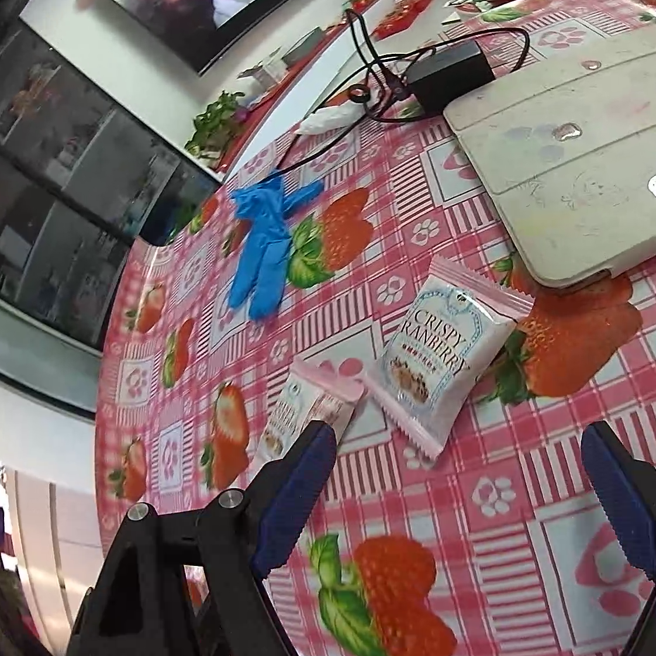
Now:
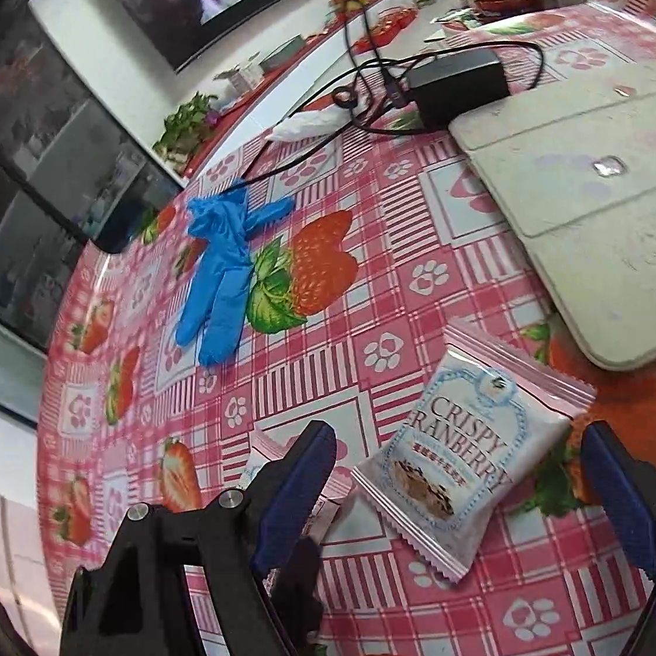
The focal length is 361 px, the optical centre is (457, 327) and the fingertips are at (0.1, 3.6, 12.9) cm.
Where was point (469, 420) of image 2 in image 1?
[441, 325]
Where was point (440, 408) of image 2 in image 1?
[421, 318]
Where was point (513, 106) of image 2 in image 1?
[494, 89]
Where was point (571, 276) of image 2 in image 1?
[524, 220]
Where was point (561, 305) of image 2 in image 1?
[516, 241]
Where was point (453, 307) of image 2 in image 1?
[441, 251]
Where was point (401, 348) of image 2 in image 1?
[404, 286]
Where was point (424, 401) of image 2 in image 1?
[409, 313]
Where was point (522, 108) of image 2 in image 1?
[502, 90]
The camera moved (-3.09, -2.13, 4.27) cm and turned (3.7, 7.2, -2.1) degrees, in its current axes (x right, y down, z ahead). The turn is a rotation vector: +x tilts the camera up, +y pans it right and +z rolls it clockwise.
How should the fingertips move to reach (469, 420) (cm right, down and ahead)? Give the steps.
Match in image 1: (441, 325)
Lens distortion: small
Without the rotation = (441, 325) rotated by (-3.7, -7.2, 2.1) degrees = (395, 347)
Shift in x = 395 - 469 = -74 px
Pixels from centre = 395 - 457 = -62 px
Depth = (focal length * move right - pixels from centre * move ahead) / shift = (361 * (-3.09) - (-62) * 4.27) / (-74) = (-1115.49 - (-264.74)) / (-74) = -850.75 / (-74) = 11.5 cm
Right of the camera = (x - centre x) * depth / focal length = (469 - 457) * 11.5 / 361 = 0.4 cm
Down from the camera = (y - centre y) * depth / focal length = (420 - 327) * 11.5 / 361 = 3.0 cm
Offset = (right, down, depth) - fingertips = (0.4, 3.0, 11.5) - (0.1, 3.6, 12.9) = (0.3, -0.6, -1.4) cm
Between the fingers? yes
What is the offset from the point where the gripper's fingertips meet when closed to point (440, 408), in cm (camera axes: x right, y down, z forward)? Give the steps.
Match in image 1: (421, 318)
Lens distortion: small
Without the rotation = (421, 318) rotated by (-3.7, -7.2, 2.1) degrees = (374, 339)
Shift in y = 339 - 408 = -69 px
Pixels from centre = 339 - 327 = 12 px
Depth = (focal length * move down - pixels from centre * move ahead) / shift = (361 * (-2.13) - 12 * 4.27) / (-69) = (-768.93 - 51.24) / (-69) = -820.17 / (-69) = 11.9 cm
Right of the camera = (x - centre x) * depth / focal length = (440 - 457) * 11.9 / 361 = -0.6 cm
Down from the camera = (y - centre y) * depth / focal length = (408 - 327) * 11.9 / 361 = 2.7 cm
Offset = (right, down, depth) - fingertips = (-0.6, 2.7, 11.9) - (0.1, 3.6, 12.9) = (-0.7, -0.9, -1.0) cm
Between the fingers? maybe
